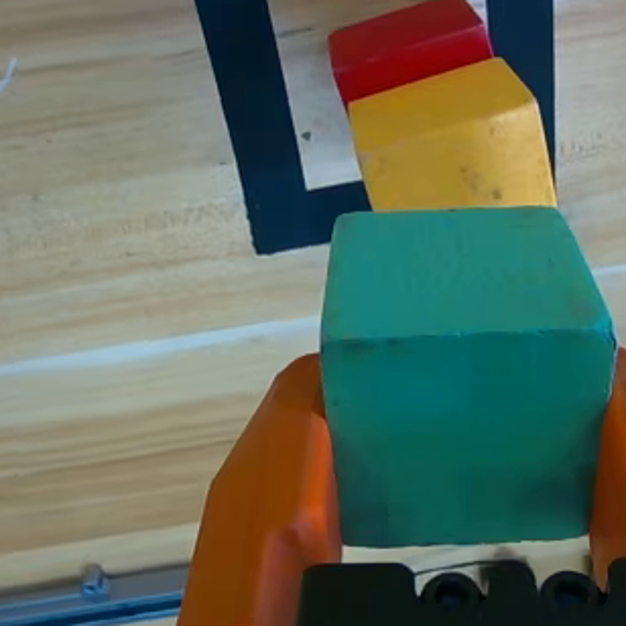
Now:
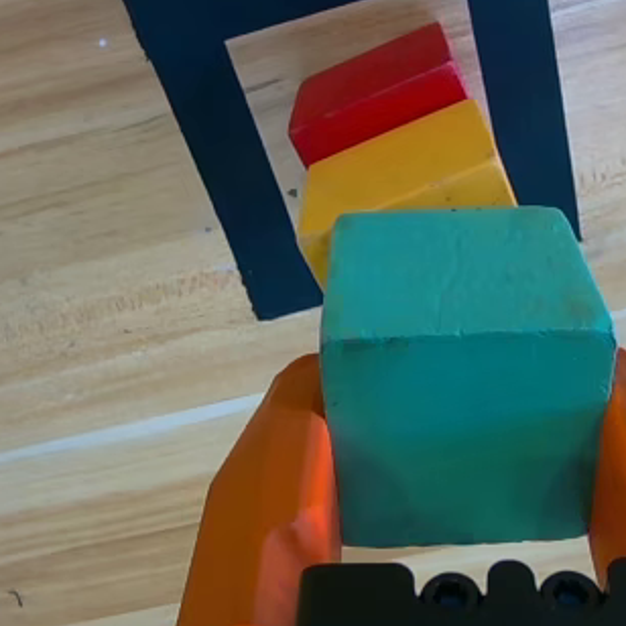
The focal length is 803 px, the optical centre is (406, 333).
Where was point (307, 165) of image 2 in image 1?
[346, 102]
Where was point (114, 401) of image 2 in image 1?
[106, 323]
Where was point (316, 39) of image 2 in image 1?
out of view
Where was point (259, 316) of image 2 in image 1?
[258, 250]
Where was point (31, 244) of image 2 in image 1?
[49, 161]
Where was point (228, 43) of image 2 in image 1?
out of view
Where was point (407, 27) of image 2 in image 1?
out of view
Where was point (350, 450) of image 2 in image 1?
moved
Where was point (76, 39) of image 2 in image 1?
out of view
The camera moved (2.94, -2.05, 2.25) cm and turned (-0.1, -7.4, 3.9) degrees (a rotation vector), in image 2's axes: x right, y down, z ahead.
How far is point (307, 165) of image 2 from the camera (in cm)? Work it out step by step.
Match in image 1: (346, 102)
Lens distortion: small
With the camera's turn undone = (346, 102) rotated by (0.1, 7.4, -3.9) degrees = (434, 102)
Disparity in x = 434 - 307 = 127 px
Pixels from centre = 434 - 406 = 28 px
Depth = (focal length · move right - pixels from centre · move ahead) / disparity = (803 · 2.94 - 28 · 2.25) / 127 = (2360.82 - 63) / 127 = 2297.82 / 127 = 18.1 cm
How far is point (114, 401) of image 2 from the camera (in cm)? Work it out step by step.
Match in image 1: (106, 323)
Lens distortion: small
With the camera's turn undone = (106, 323) rotated by (0.1, 7.4, -3.9) degrees = (219, 338)
Disparity in x = 219 - 114 = 105 px
Pixels from centre = 219 - 406 = -187 px
Depth = (focal length · move right - pixels from centre · move ahead) / disparity = (803 · 2.94 - (-187) · 2.25) / 105 = (2360.82 - (-420.75)) / 105 = 2781.57 / 105 = 26.5 cm
